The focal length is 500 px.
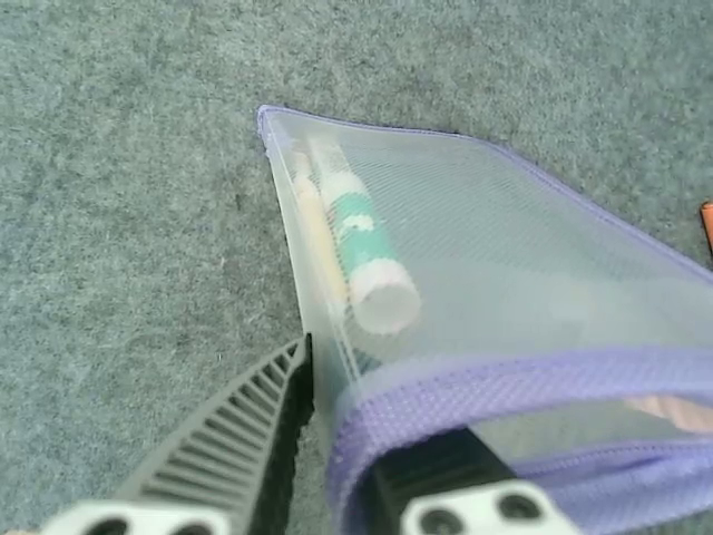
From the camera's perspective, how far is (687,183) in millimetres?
357

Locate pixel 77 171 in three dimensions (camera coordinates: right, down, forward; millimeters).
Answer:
(-132, -46, 240)

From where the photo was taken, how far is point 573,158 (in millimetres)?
327

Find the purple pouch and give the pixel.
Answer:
[501,256]

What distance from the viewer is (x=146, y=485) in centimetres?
8.2

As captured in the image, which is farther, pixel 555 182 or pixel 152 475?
pixel 555 182

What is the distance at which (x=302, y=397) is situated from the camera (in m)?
0.12

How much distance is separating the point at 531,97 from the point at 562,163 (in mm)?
46

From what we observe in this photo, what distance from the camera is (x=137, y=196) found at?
248 millimetres

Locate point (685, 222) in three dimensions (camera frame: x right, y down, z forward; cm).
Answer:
(23.3, -3.2, 35.6)

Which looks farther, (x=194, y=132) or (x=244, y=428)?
(x=194, y=132)

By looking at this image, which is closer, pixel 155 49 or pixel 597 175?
pixel 155 49

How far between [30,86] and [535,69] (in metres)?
0.28

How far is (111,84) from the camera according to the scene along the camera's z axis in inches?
9.62

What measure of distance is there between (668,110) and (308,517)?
35.5 cm

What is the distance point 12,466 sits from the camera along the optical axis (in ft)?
0.76

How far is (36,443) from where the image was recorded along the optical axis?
0.765 ft

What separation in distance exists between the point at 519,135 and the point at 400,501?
0.28 m
